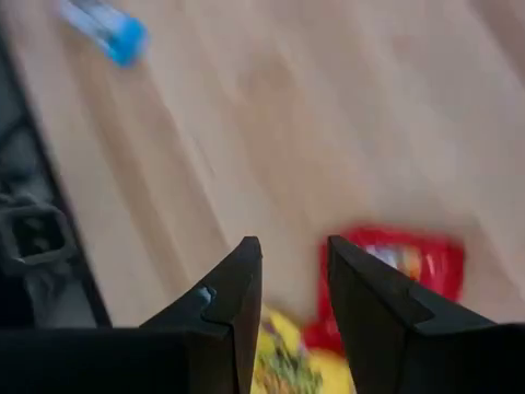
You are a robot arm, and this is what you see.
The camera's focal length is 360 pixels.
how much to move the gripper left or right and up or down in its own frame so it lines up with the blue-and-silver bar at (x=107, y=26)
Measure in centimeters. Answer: Left by 13.0 centimeters; up by 8.1 centimeters.
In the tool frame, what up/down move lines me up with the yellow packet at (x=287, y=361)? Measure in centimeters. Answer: Down by 10.3 centimeters.
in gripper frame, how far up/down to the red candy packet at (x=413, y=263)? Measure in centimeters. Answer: Down by 3.5 centimeters.
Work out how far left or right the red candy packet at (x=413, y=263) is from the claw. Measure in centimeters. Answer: Right by 6.0 centimeters.
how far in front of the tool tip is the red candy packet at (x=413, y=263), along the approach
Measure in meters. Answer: Around 0.053 meters.
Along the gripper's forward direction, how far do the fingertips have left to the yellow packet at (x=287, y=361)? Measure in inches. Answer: Around 2.3 inches.
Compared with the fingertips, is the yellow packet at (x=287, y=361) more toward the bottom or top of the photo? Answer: Bottom.
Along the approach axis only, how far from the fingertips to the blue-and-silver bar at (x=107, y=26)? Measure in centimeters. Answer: Around 19.4 centimeters.
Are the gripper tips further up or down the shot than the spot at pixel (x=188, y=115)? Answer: Down.
